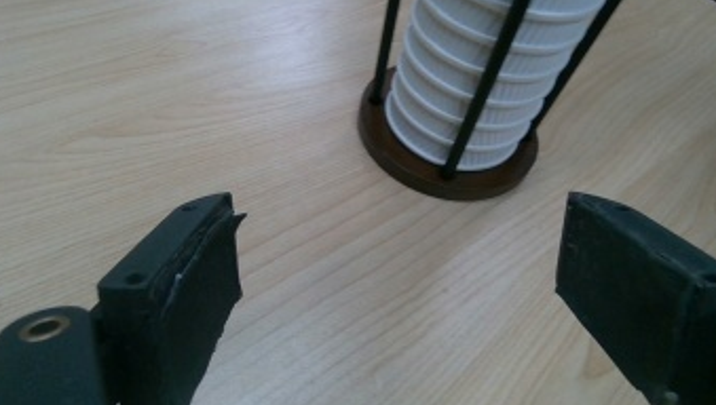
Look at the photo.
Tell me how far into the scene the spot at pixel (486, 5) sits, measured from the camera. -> 17.7 centimetres.
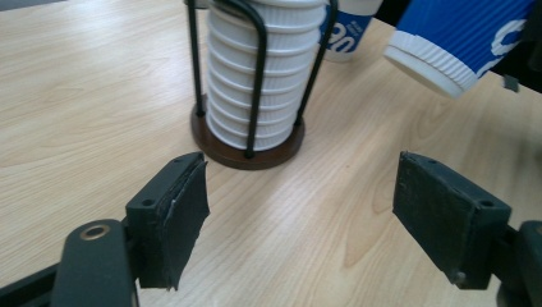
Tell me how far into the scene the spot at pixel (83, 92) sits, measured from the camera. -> 26.5 centimetres.
